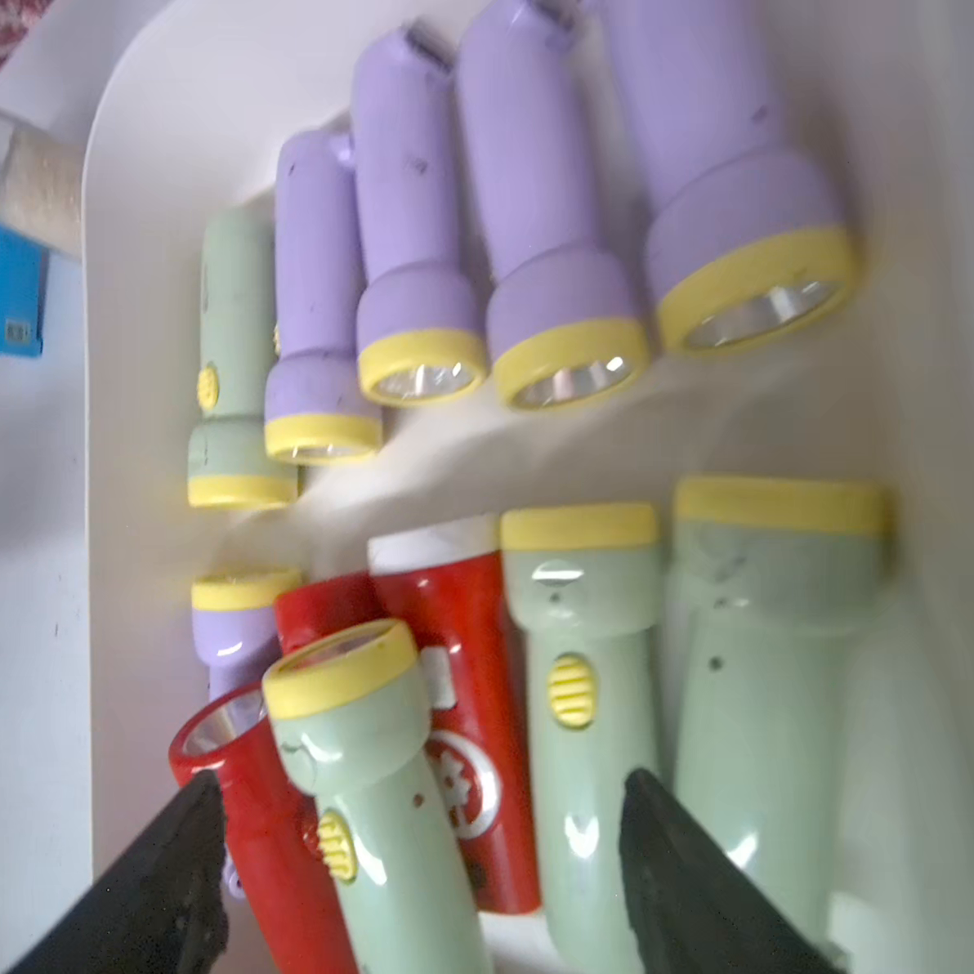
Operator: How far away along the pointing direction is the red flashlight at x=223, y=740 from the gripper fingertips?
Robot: About 74 mm
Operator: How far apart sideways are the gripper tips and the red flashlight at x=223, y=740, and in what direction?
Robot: 72 mm left
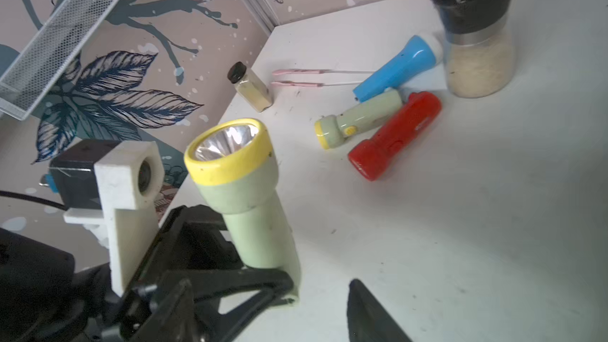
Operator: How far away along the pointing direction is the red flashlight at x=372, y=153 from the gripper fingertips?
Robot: About 202 mm
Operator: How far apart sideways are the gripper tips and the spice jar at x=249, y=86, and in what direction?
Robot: 46 mm left
